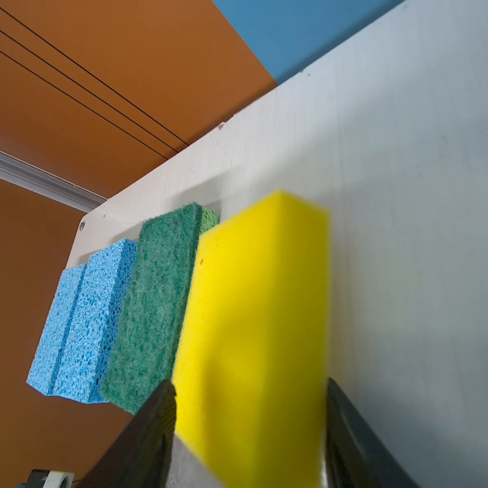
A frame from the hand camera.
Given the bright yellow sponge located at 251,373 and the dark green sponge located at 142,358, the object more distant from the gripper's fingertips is the dark green sponge.
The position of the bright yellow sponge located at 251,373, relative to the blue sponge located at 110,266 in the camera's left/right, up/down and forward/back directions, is 0.123 metres to the right, 0.016 metres down and 0.156 metres back.
